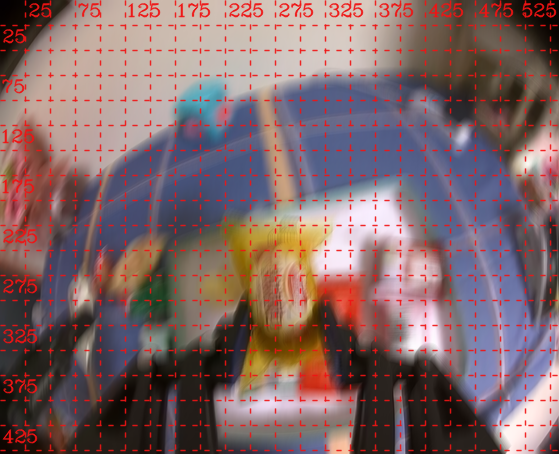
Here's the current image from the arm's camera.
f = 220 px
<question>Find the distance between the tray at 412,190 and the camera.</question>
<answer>199 millimeters.</answer>
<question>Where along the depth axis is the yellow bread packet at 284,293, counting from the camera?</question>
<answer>105 millimeters.</answer>
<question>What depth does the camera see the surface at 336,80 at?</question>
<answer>335 millimeters.</answer>
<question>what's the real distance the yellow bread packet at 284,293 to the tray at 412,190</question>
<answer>189 millimeters.</answer>
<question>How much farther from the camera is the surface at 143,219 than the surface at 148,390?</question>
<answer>252 millimeters.</answer>
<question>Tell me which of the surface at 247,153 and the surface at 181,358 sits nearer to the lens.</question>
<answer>The surface at 181,358.</answer>
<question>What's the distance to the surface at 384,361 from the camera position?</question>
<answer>63 millimeters.</answer>
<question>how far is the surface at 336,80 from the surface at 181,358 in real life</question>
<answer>491 millimeters.</answer>
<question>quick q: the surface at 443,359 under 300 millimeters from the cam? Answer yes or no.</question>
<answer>Yes.</answer>
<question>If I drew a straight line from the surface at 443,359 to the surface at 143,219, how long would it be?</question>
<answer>455 millimeters.</answer>
